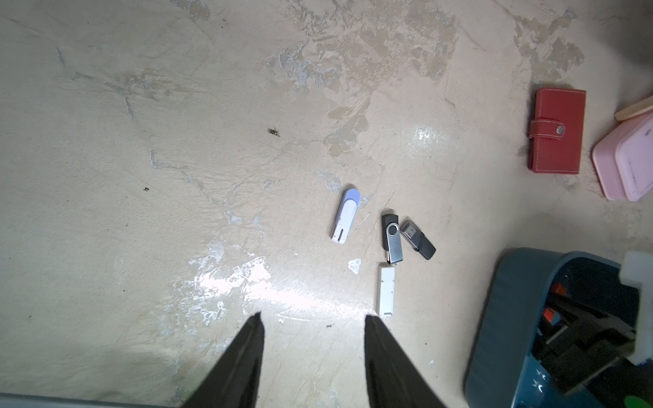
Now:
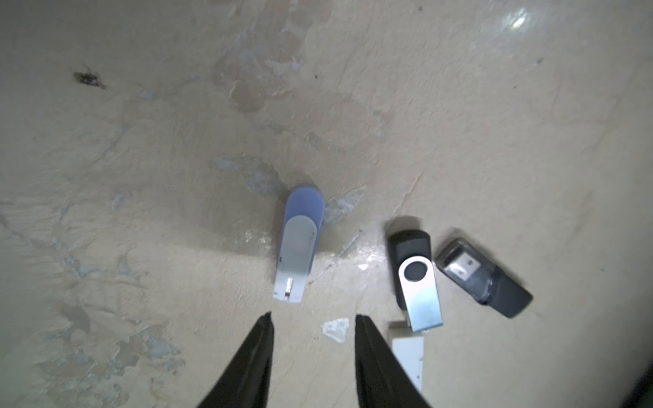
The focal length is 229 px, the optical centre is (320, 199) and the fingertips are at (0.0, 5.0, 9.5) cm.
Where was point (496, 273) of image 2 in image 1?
[422, 236]
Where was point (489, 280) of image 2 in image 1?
[419, 239]
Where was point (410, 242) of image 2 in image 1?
[390, 216]
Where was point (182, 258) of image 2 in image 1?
[288, 217]
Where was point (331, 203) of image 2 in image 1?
[360, 198]
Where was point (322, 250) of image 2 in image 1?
[353, 220]
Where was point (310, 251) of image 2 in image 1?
[351, 218]
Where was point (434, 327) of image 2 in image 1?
[399, 261]
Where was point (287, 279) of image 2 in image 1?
[339, 230]
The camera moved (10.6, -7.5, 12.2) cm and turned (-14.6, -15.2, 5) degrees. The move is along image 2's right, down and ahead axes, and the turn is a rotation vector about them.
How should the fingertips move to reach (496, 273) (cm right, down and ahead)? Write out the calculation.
Match in image 1: (422, 236)
Lens distortion: small
With the camera's turn undone = (422, 236) rotated by (14.6, 15.2, -5) degrees = (507, 165)
Shift in y = 165 − 273 = -108 px
Pixels from centre = 165 − 199 = -34 px
Depth = (focal length × move down − pixels from centre × move ahead) ÷ shift = (229 × (-7.5) − (-34) × 12.2) ÷ (-108) = (-1717.5 − (-414.8)) ÷ (-108) = -1302.7 ÷ (-108) = 12.1 cm
Right of the camera ≈ 9.4 cm
Down from the camera ≈ 3.6 cm
Offset = (right, down, depth) − fingertips = (9.4, 3.6, 12.1) − (0.0, 5.0, 9.5) = (9.4, -1.4, 2.6) cm
Is that point where the fingertips would close? no
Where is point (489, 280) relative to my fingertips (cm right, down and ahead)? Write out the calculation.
Match in image 1: (419, 239)
Lens distortion: small
With the camera's turn undone = (419, 239) rotated by (14.6, 15.2, -5) degrees = (503, 169)
Shift in y = 169 − 280 = -111 px
Pixels from centre = 169 − 199 = -30 px
Depth = (focal length × move down − pixels from centre × move ahead) ÷ shift = (229 × (-7.5) − (-30) × 12.2) ÷ (-111) = (-1717.5 − (-366)) ÷ (-111) = -1351.5 ÷ (-111) = 12.2 cm
Right of the camera ≈ 9.1 cm
Down from the camera ≈ 4.1 cm
Offset = (right, down, depth) − fingertips = (9.1, 4.1, 12.2) − (0.0, 5.0, 9.5) = (9.1, -0.9, 2.7) cm
Is that point where the fingertips would close? no
